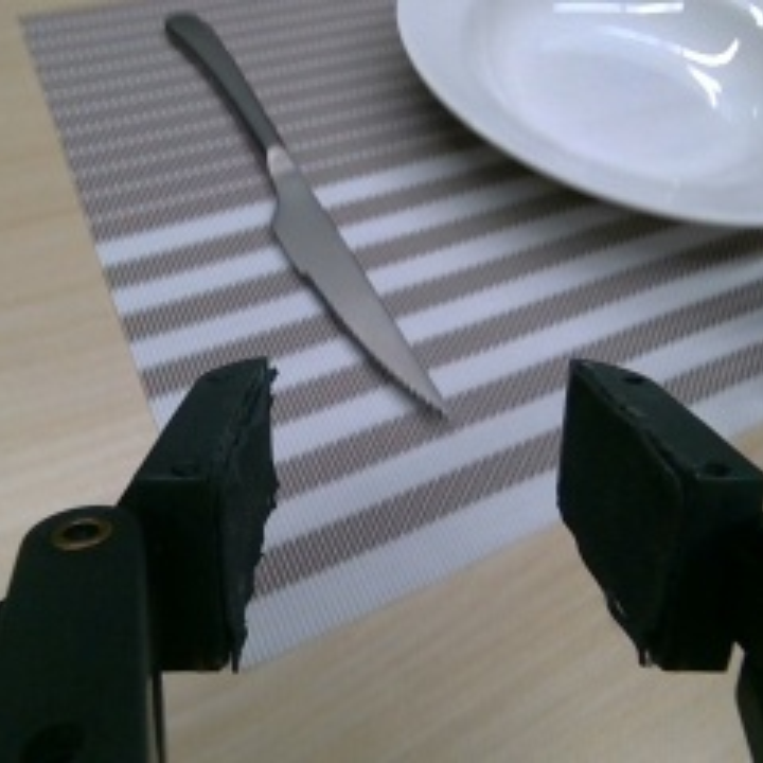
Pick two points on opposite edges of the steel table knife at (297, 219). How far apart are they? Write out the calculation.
Actual span: about 2.1 cm
Edge pixels: (273, 235), (319, 206)
Span in pixels = sqrt((319 - 273)^2 + (235 - 206)^2) = 54 px
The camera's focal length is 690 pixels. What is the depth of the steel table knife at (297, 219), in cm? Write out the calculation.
Depth = focal length * actual span / span in pixels = 690 * 2.1 / 54 = 26.8 cm
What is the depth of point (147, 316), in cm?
22.5
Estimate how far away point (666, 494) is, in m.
0.076
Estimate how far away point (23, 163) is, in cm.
25.7
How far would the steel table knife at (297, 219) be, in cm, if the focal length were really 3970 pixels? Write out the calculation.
Depth = focal length * actual span / span in pixels = 3970 * 2.1 / 54 = 154.4 cm
